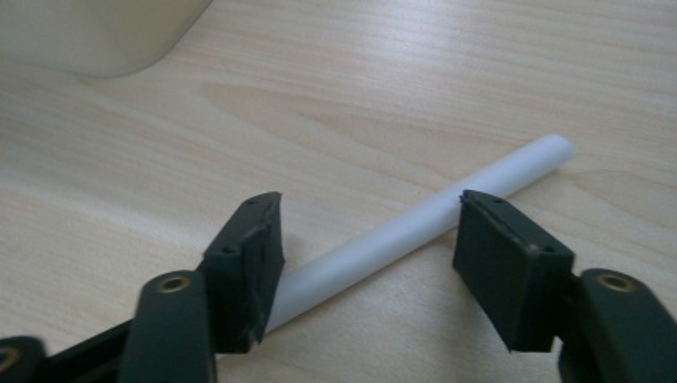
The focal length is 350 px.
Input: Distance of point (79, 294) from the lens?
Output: 10.7 centimeters
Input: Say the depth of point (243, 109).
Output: 14.0 centimeters
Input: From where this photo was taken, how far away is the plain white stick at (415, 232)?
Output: 10.5 centimeters
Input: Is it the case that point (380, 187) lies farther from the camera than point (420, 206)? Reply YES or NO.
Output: YES
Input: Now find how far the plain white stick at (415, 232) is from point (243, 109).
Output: 8.4 centimeters
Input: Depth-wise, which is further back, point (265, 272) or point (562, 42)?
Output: point (562, 42)
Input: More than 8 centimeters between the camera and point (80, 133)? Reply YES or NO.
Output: YES
